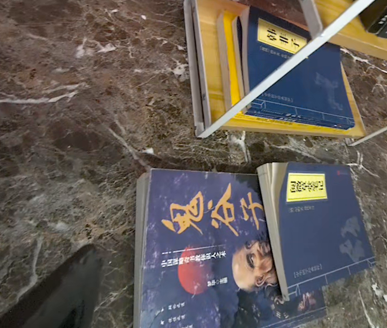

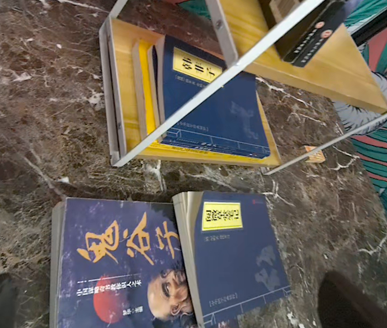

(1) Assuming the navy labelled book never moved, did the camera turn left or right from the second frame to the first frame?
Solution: left
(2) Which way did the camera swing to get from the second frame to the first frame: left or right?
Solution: left
